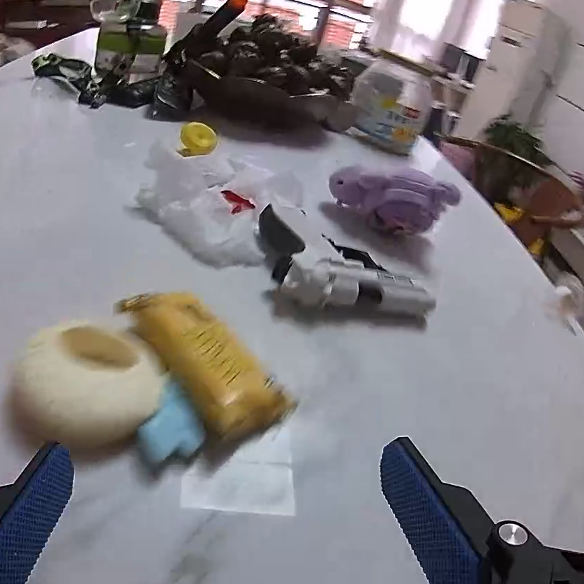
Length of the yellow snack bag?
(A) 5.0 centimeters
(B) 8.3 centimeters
(B)

